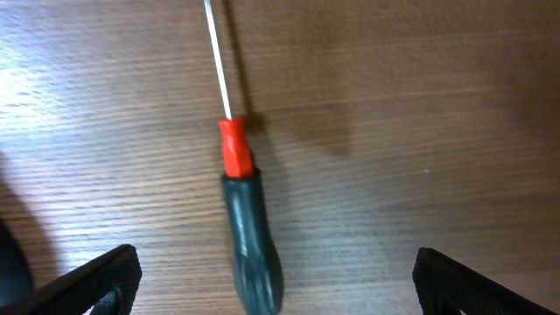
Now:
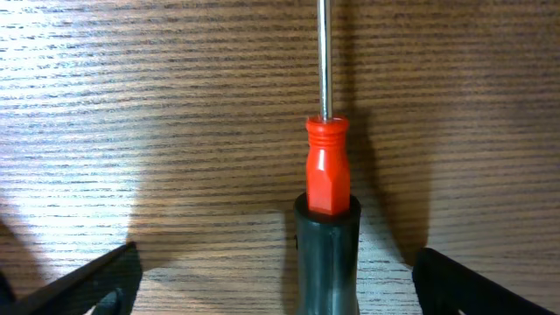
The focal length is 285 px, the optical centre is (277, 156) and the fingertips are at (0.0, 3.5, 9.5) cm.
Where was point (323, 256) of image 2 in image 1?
[240, 205]
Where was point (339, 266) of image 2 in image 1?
[251, 211]
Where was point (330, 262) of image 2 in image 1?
[244, 208]
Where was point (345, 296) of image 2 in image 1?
[260, 233]
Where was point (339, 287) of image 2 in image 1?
[255, 226]
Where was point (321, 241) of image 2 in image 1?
[237, 195]
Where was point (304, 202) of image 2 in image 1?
[224, 172]
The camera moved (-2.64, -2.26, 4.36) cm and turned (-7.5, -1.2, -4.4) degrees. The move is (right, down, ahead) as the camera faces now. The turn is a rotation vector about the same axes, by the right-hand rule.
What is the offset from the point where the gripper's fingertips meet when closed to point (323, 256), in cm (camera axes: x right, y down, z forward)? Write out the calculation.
In image 1: (240, 205)
Lens distortion: small
Corrected for the turn = (240, 205) rotated by (7.5, 1.2, 4.4) degrees = (244, 164)
Shift in y = 164 - 256 = -92 px
Pixels from centre = 164 - 156 = 8 px
Depth = (focal length * move down - pixels from centre * move ahead) / shift = (285 * (-2.26) - 8 * 4.36) / (-92) = (-644.1 - 34.88) / (-92) = -678.98 / (-92) = 7.4 cm
Right of the camera = (x - centre x) * depth / focal length = (323 - 277) * 7.4 / 285 = 1.2 cm
Down from the camera = (y - centre y) * depth / focal length = (256 - 156) * 7.4 / 285 = 2.6 cm
From the fingertips = (right, down, depth) - fingertips = (1.2, 2.6, 7.4) - (0.0, 3.5, 9.5) = (1.2, -0.9, -2.1) cm
Would closing now pinch that exact spot? maybe
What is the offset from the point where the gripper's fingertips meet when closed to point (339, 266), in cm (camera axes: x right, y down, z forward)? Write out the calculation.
In image 1: (251, 211)
Lens distortion: small
Corrected for the turn = (251, 211) rotated by (7.5, 1.2, 4.4) degrees = (255, 171)
Shift in y = 171 - 266 = -95 px
Pixels from centre = 171 - 156 = 15 px
Depth = (focal length * move down - pixels from centre * move ahead) / shift = (285 * (-2.26) - 15 * 4.36) / (-95) = (-644.1 - 65.4) / (-95) = -709.5 / (-95) = 7.5 cm
Right of the camera = (x - centre x) * depth / focal length = (339 - 277) * 7.5 / 285 = 1.6 cm
Down from the camera = (y - centre y) * depth / focal length = (266 - 156) * 7.5 / 285 = 2.9 cm
From the fingertips = (right, down, depth) - fingertips = (1.6, 2.9, 7.5) - (0.0, 3.5, 9.5) = (1.6, -0.6, -2.0) cm
Would closing now pinch that exact spot? maybe
